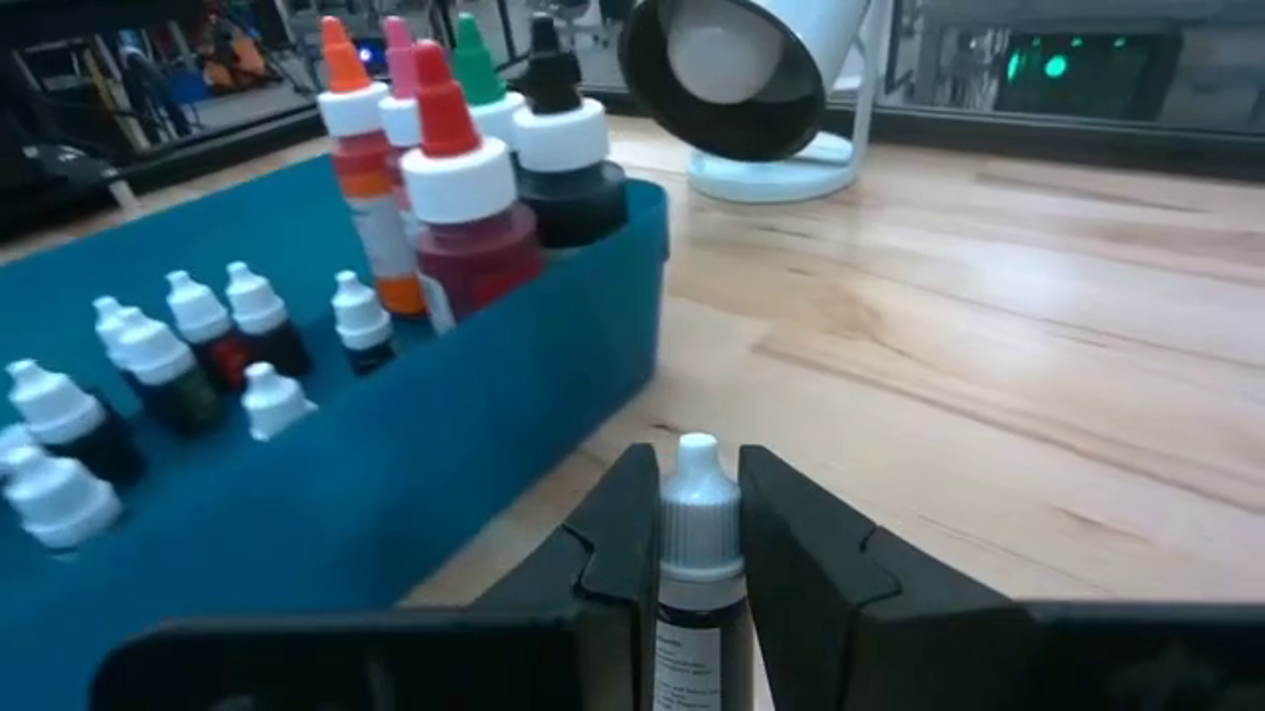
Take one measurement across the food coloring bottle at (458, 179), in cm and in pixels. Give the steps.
True size ≈ 2.7 cm
Edge pixels: (409, 191), (513, 168)
Size in the image = √((513 - 409)² + (191 - 168)²) = 107 px
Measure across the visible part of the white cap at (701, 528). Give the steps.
True size ≈ 2.3 cm
Edge pixels: (701, 433), (701, 581)
Size in the image = 581 - 433 = 148 px
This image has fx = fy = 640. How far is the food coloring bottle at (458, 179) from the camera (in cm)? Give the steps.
Depth = focal length × true size / size in the image = 640 × 2.7 / 107 = 16.1 cm
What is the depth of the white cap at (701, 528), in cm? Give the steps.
Depth = focal length × true size / size in the image = 640 × 2.3 / 148 = 9.9 cm
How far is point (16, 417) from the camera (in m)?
0.235
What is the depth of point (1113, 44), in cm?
238.1
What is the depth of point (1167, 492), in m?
0.174
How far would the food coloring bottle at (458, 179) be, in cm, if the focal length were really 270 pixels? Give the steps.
Depth = focal length × true size / size in the image = 270 × 2.7 / 107 = 6.8 cm
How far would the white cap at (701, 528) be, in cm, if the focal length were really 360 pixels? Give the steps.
Depth = focal length × true size / size in the image = 360 × 2.3 / 148 = 5.6 cm
